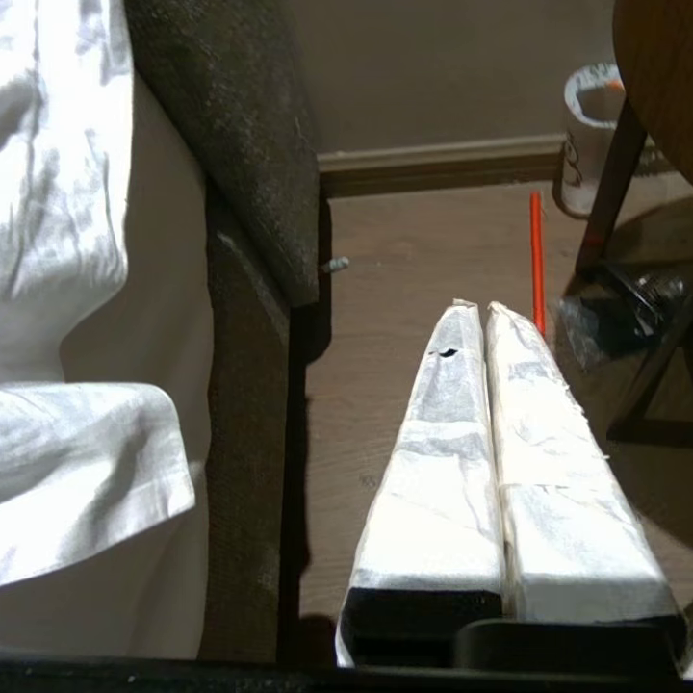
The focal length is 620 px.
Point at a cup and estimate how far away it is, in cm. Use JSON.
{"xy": [589, 136], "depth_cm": 74.2}
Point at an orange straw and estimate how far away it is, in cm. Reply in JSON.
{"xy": [537, 260], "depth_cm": 87.9}
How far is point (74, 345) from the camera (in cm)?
27.6
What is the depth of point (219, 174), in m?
0.482
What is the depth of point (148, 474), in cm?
23.3
